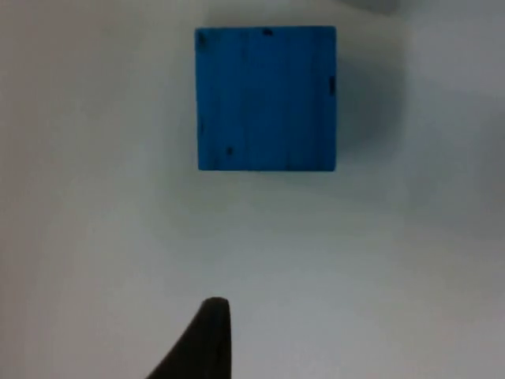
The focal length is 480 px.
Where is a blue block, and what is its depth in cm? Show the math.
Position in the image: (267, 96)
Endpoints: (265, 28), (266, 170)
Size in the image = √((266 - 265)² + (170 - 28)²) = 142 px
Physical size ≈ 4.9 cm
Depth = focal length × physical size / size in the image = 480 × 4.9 / 142 = 16.6 cm
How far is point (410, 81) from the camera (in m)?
0.214
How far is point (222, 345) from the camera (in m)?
0.093
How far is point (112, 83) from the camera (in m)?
0.225
